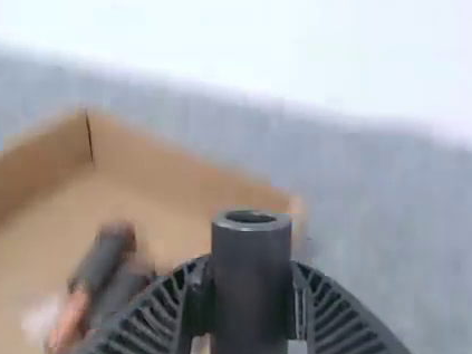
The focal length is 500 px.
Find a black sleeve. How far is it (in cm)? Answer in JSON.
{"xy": [250, 292], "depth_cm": 11.6}
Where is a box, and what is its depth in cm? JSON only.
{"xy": [5, 191], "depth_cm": 28.0}
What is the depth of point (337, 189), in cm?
36.1
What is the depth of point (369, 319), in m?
0.10
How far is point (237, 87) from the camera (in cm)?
47.4
